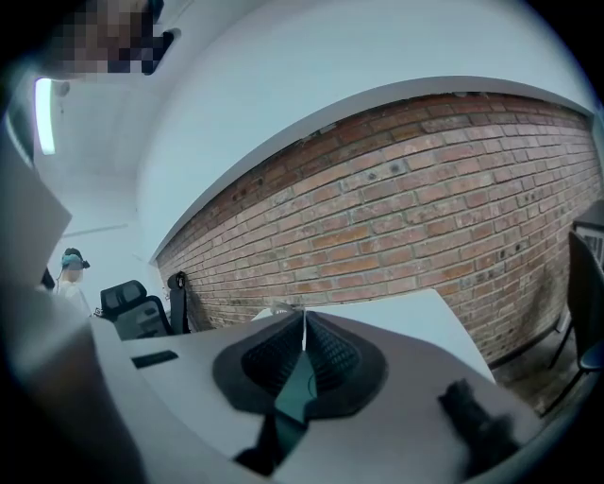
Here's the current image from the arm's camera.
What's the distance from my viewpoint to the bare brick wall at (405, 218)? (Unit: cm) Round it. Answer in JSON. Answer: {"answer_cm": 43}
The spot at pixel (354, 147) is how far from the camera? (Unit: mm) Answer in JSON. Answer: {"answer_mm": 454}
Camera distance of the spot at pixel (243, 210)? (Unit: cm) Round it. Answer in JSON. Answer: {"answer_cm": 70}
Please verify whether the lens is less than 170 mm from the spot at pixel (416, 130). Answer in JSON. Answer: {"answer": false}
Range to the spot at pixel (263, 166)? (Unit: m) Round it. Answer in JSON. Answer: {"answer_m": 0.61}
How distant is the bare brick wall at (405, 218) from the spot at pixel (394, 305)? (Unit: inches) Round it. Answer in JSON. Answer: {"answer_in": 12}
